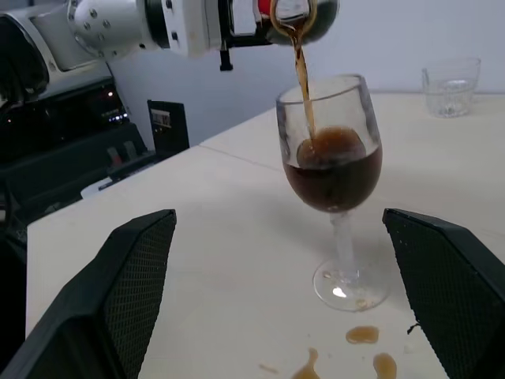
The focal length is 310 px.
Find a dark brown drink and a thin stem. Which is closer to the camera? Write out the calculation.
Dark brown drink: pixel (335, 177), depth ~ 20.1 cm
Thin stem: pixel (341, 221), depth ~ 23.6 cm
Comparison: 20.1 < 23.6
Closer: dark brown drink
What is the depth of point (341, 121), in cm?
18.9
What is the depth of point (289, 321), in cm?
26.0
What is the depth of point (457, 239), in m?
0.071
